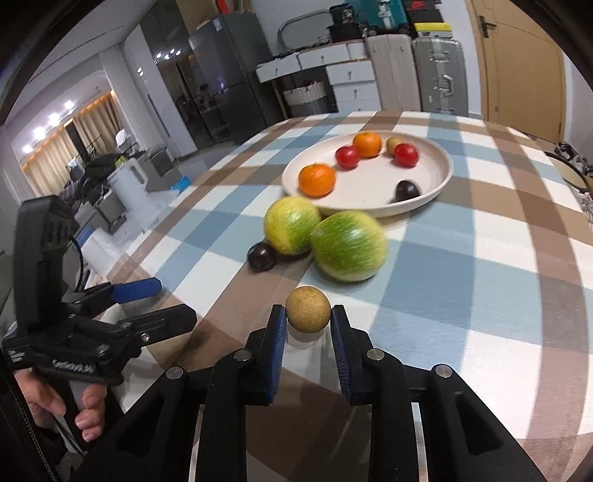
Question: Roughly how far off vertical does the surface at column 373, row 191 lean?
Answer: 90 deg

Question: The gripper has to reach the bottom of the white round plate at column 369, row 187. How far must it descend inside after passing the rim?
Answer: 2.5 centimetres

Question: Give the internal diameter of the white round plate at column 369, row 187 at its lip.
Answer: 19.0 centimetres

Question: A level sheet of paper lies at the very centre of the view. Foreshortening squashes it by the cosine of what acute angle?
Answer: 49 deg

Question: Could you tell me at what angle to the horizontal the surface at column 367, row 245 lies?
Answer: 51 deg

